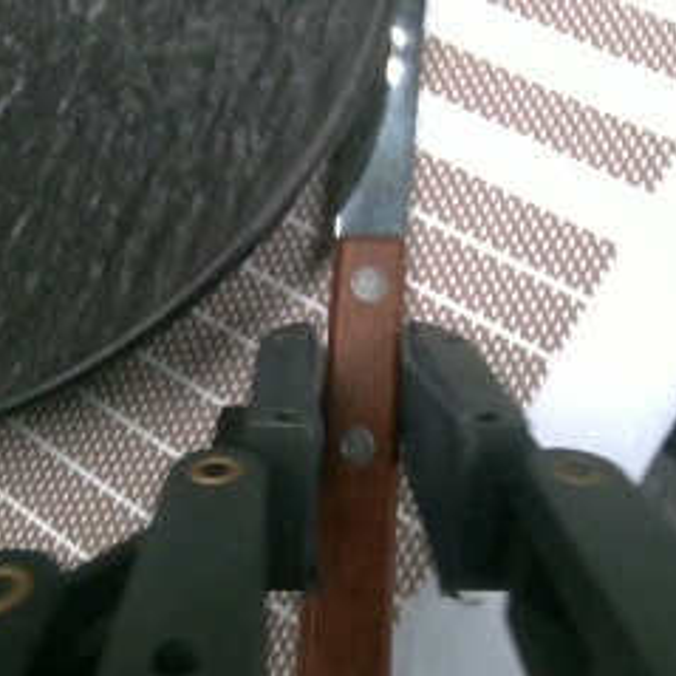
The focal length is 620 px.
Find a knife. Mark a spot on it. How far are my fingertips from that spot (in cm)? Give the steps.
Where the fingertips would meet: pixel (347, 380), depth: about 11.4 cm
Knife: pixel (349, 603), depth: about 8.8 cm
Forward = object depth - fingertip depth = 8.8 - 11.4 = -2.6 cm
Right of the fingertips: about -0.2 cm
Down from the fingertips: about 3.1 cm
Straight-line distance = sqrt(forward^2 + right^2 + down^2) = sqrt((-2.6)^2 + (-0.2)^2 + 3.1^2) = 4.1 cm
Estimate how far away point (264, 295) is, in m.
0.12
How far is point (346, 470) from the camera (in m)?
0.09
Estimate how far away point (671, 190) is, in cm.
11.3
